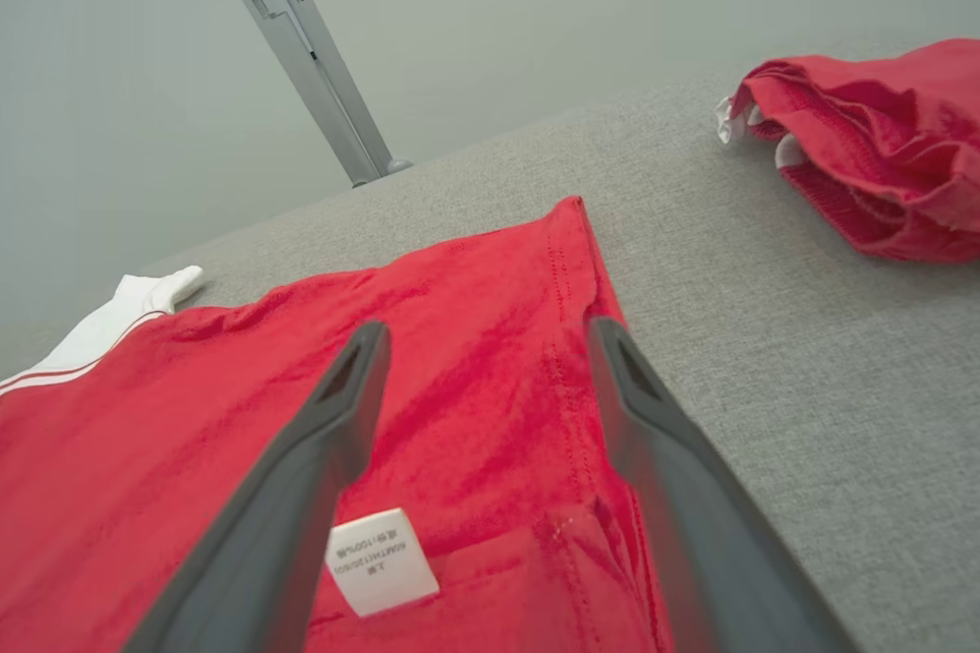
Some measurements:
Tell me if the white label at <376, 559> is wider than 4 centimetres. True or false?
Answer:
False
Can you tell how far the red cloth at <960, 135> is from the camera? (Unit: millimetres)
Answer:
The red cloth at <960, 135> sits about 144 millimetres away.
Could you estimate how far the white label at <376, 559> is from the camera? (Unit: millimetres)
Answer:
Around 143 millimetres.
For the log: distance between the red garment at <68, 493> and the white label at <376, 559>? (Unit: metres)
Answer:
0.208 metres
